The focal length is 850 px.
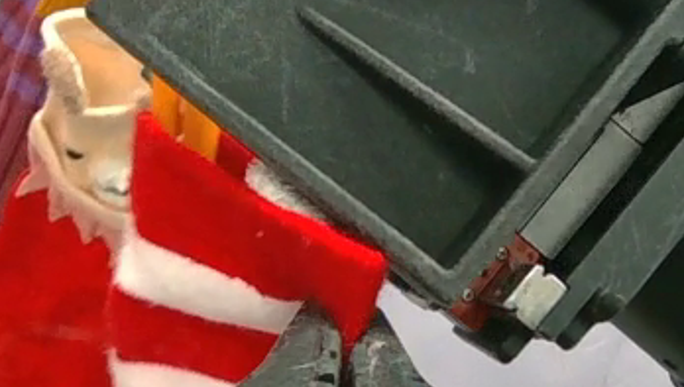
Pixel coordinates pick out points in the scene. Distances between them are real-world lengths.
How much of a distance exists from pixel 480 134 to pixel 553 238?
0.080 feet

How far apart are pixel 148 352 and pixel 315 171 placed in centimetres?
4.6

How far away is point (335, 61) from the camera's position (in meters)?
0.139

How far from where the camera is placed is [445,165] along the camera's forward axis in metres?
0.136

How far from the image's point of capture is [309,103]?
0.453 feet

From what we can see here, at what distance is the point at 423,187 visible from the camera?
0.136m

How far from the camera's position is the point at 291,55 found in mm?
139

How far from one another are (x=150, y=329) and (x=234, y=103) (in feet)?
0.141

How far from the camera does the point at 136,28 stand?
0.458 feet

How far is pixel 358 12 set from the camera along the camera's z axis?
0.140 metres

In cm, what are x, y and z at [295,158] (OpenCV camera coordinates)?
(-0.7, -0.6, 13.5)

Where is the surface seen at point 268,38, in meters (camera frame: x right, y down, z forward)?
(-0.012, -0.025, 0.139)

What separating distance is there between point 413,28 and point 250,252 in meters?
0.045

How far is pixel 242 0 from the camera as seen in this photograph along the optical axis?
0.459 ft

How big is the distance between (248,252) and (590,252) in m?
0.056

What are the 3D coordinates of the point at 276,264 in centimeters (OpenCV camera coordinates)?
(-1.1, 1.2, 13.8)

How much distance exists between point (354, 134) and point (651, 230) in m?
0.050

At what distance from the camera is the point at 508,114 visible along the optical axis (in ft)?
0.451
